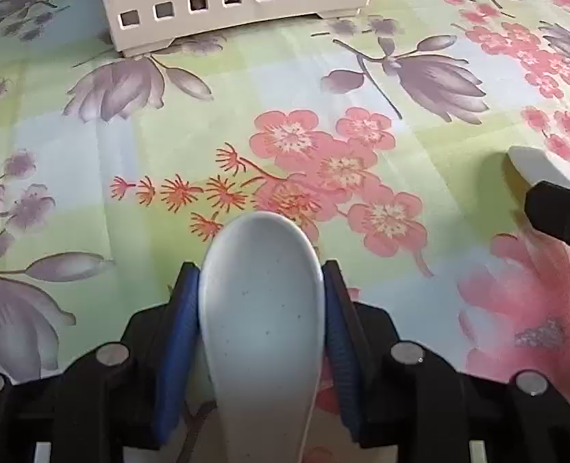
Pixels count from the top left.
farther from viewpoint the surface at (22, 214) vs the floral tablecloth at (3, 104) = The floral tablecloth at (3, 104)
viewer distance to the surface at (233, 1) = 7.2 inches
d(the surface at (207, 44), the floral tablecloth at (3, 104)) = 4.4 inches
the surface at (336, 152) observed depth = 6.5 inches
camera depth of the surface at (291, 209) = 5.9 inches
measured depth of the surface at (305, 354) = 4.3 inches
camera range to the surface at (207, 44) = 7.7 inches
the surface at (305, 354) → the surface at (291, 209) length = 2.3 inches
